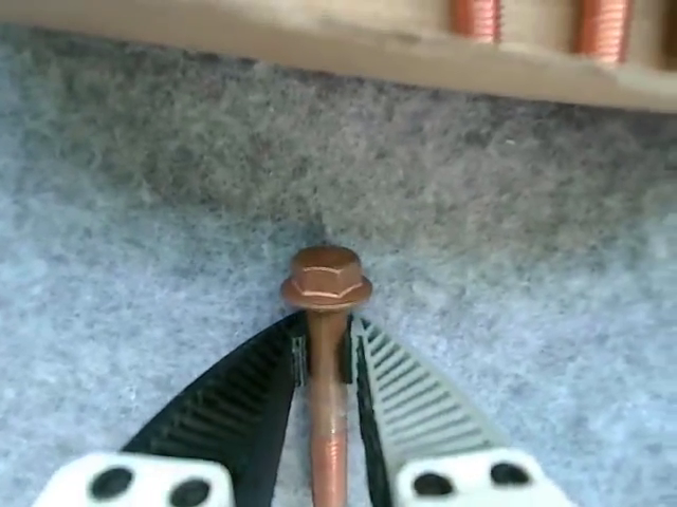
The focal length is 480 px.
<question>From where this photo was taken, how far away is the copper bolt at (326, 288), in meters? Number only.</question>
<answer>0.105</answer>
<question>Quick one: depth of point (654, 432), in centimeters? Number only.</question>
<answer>13.4</answer>
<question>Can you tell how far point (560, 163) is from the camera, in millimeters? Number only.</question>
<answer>108</answer>
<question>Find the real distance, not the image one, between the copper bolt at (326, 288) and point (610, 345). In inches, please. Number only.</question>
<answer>3.1</answer>
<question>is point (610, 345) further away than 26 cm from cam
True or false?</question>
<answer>false</answer>
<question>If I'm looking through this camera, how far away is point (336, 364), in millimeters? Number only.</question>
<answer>119</answer>
